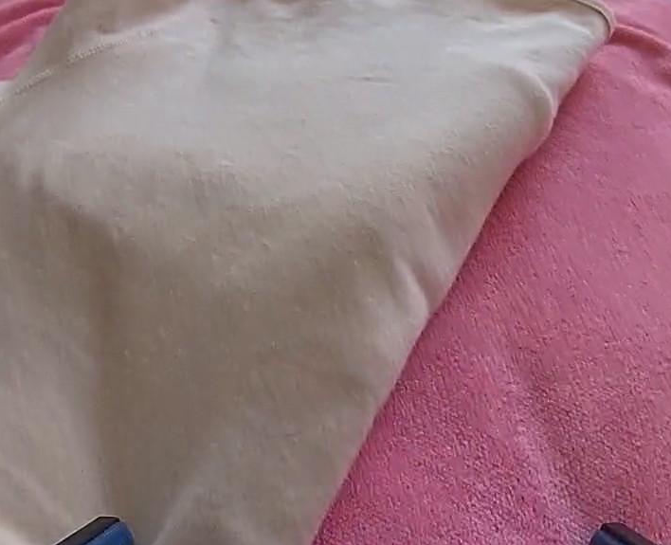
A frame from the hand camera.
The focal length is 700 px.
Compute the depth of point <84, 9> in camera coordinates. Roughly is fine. The camera is 25 centimeters from point <84, 9>.
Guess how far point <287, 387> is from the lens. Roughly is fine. I'd estimate 15 centimeters.
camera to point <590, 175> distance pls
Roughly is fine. About 21 centimeters from the camera.
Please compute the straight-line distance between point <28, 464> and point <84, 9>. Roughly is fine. They're about 18 centimeters apart.
